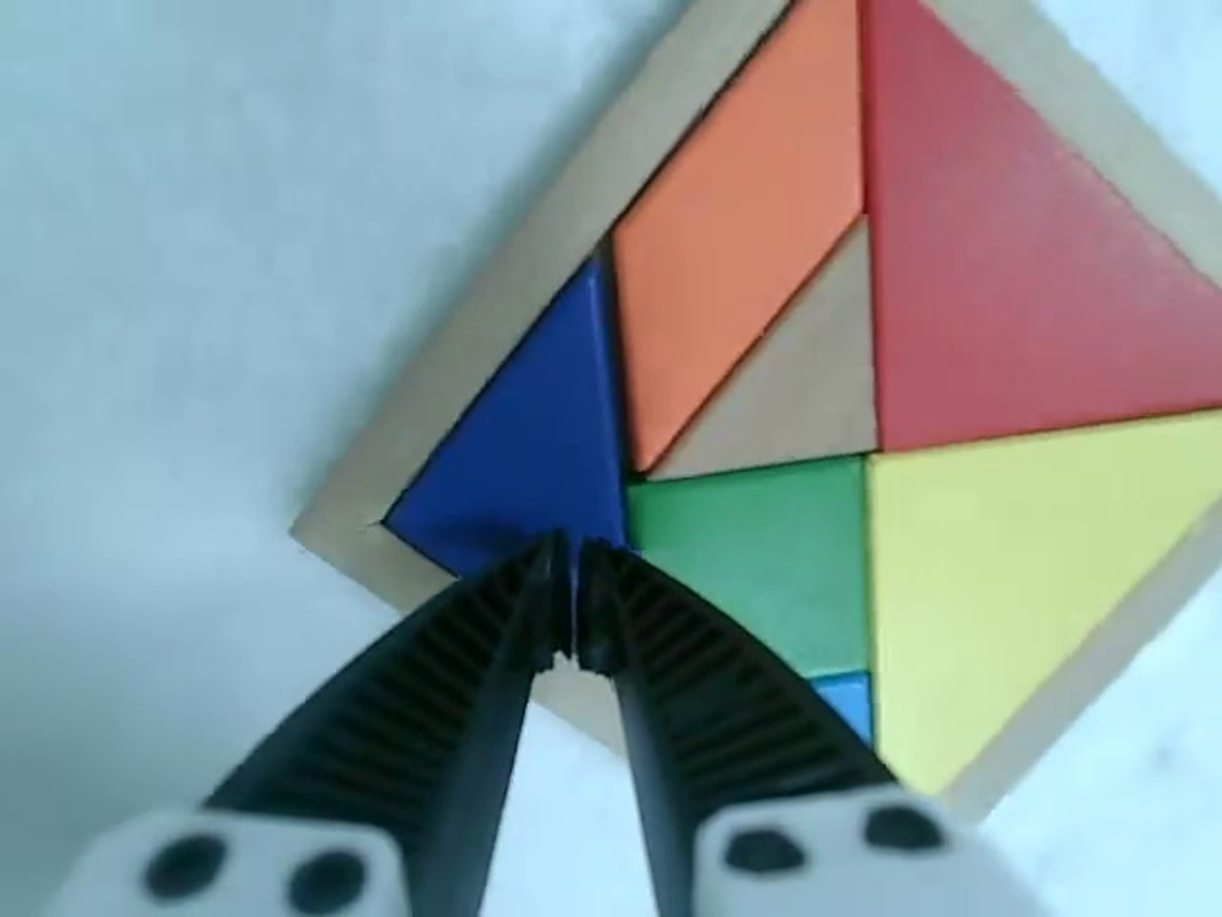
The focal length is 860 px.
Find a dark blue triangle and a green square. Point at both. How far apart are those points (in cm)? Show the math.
Dark blue triangle: at (537, 449), depth: about 12.4 cm
Green square: at (745, 545), depth: about 12.8 cm
Difference in the image plane: about 3.4 cm
Depth difference = 12.8 - 12.4 = 0.4 cm
Straight-line distance = sqrt(difference in the image plane^2 + depth difference^2) = sqrt(3.4^2 + 0.4^2) = 3.4 cm
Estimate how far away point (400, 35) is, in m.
0.117
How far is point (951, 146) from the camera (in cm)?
11.8
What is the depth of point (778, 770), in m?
0.085
